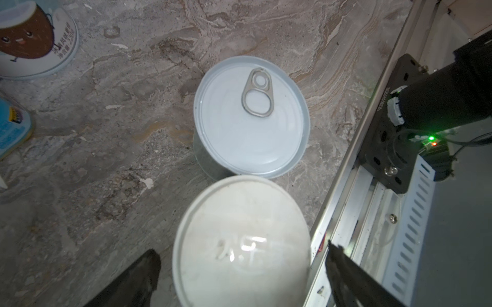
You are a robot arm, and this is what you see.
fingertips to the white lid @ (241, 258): 0.02 meters
